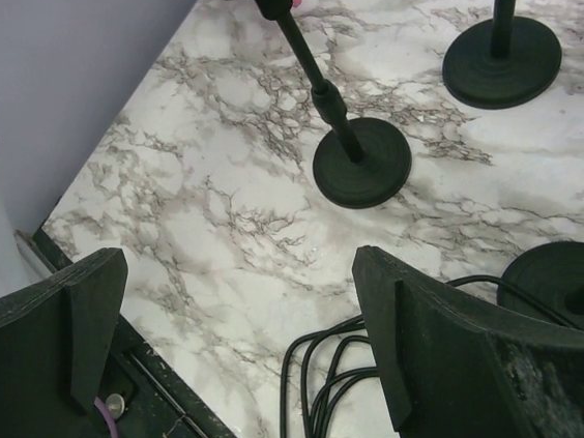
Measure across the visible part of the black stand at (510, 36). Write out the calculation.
Actual size ≈ 9.0 cm
Endpoints: (482, 22), (560, 60)
Apparent size = √((560 - 482)² + (60 - 22)²) = 87 px
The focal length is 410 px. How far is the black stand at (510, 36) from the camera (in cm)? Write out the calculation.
Depth = focal length · actual size / apparent size = 410 · 9.0 / 87 = 42.4 cm
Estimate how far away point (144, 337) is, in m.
0.52
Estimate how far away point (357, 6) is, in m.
0.55
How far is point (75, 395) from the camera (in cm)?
10.7
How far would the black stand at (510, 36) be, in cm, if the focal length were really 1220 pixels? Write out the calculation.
Depth = focal length · actual size / apparent size = 1220 · 9.0 / 87 = 126.2 cm
